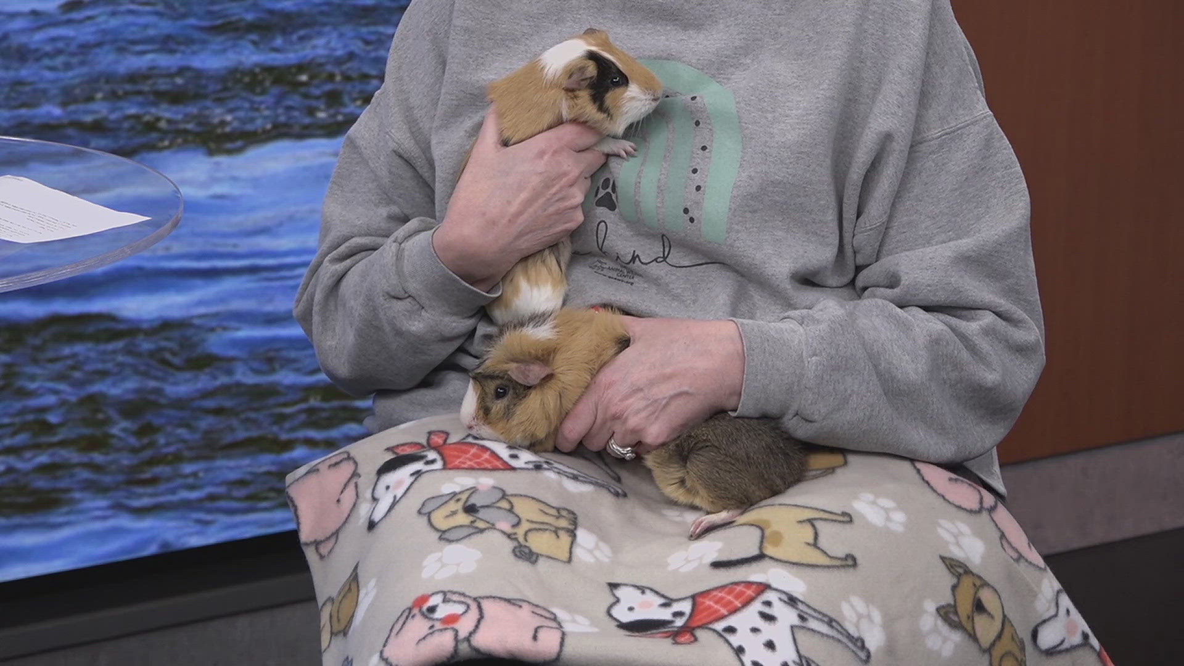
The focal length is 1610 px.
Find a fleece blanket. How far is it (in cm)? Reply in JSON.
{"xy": [642, 575], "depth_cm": 97.2}
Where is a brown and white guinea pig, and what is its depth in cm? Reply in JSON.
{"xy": [562, 377], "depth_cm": 109.3}
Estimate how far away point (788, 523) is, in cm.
98.1
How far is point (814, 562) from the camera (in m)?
0.953
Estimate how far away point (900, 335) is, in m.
1.061
